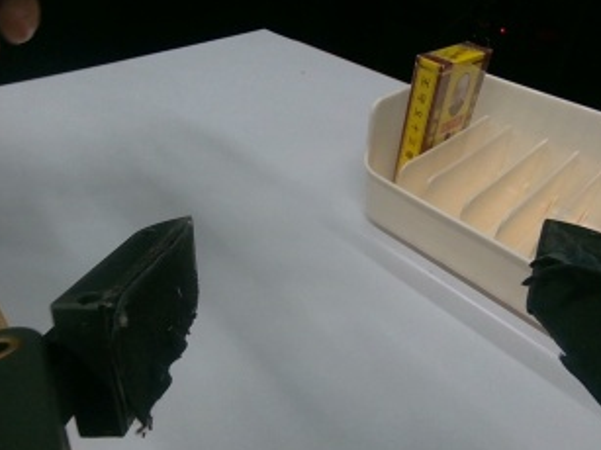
[request] What's the camera depth reading for the tray near 455,231?
[reply] ~271 mm
[request] What's the camera depth reading for the surface at 547,34?
[reply] ~1870 mm
[request] What's the camera depth reading for the surface at 202,75?
[reply] ~566 mm
